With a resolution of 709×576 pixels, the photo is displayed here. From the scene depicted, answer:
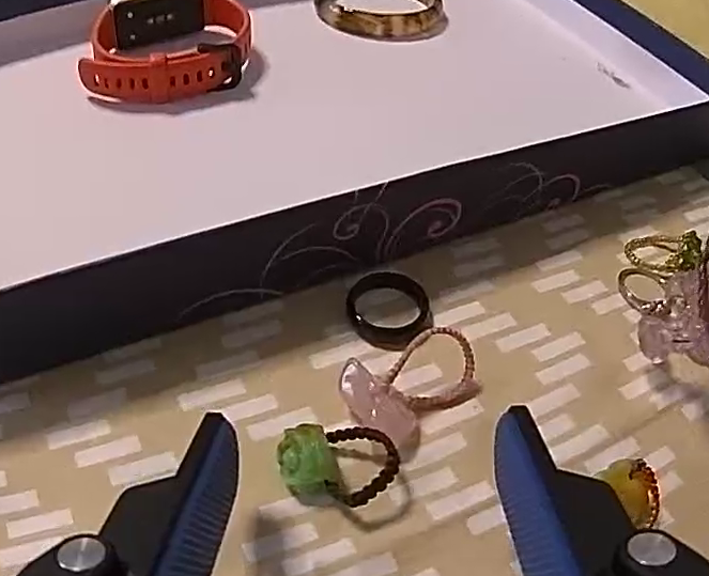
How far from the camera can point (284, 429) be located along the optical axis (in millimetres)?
154

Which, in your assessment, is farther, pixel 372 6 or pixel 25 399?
pixel 372 6

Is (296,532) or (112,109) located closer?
(296,532)

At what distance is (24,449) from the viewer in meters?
0.14

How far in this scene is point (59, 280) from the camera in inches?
5.45

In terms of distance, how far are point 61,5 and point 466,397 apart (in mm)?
242

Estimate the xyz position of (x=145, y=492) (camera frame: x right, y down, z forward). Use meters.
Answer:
(-0.032, 0.032, 0.095)

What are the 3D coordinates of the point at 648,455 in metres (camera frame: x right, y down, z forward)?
(0.075, 0.044, 0.153)

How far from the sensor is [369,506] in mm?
142

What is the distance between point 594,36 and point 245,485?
26.9 centimetres

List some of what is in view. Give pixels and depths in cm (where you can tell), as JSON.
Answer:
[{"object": "pink-stone hair tie", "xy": [409, 386]}, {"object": "yellow-bead ring", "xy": [629, 487]}, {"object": "clear pink crystal bracelet", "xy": [703, 312]}, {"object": "gold-green ring", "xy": [652, 252]}, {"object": "dark blue tray", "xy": [463, 212], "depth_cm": 19.0}, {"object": "green-bead ring", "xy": [325, 464]}]

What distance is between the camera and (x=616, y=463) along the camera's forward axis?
0.14m

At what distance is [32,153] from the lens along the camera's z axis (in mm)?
214

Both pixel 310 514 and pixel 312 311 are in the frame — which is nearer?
pixel 310 514

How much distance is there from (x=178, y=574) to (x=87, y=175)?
0.16 meters

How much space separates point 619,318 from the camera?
0.603 feet

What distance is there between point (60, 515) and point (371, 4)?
0.889ft

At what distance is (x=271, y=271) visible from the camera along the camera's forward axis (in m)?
0.17
